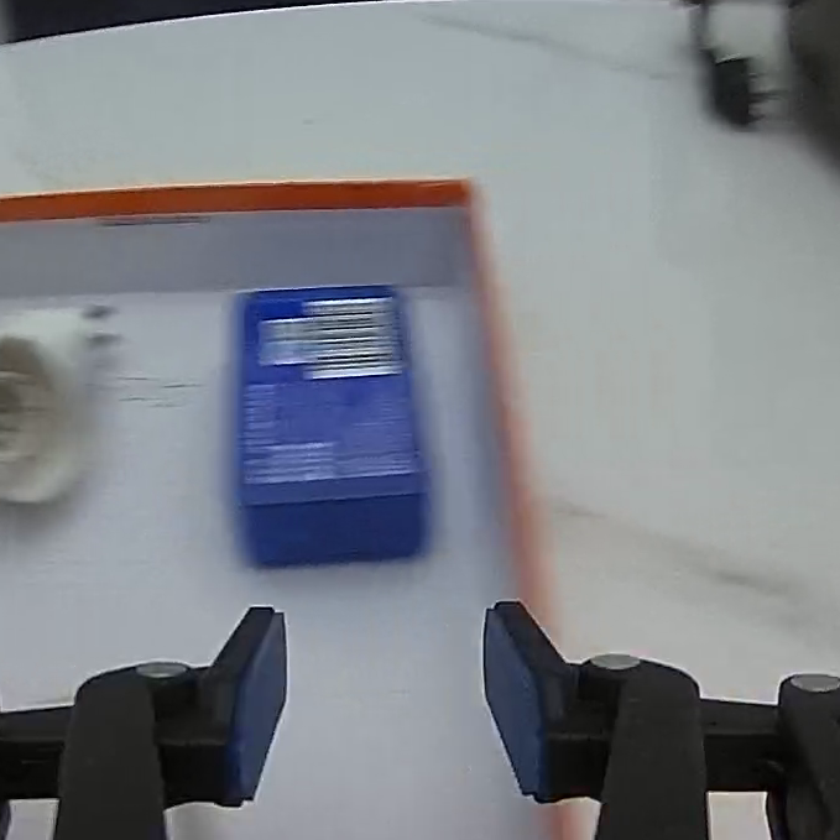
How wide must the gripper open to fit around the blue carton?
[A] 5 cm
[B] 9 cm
A

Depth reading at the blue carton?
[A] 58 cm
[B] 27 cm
B

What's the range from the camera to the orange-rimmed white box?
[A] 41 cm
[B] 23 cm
B

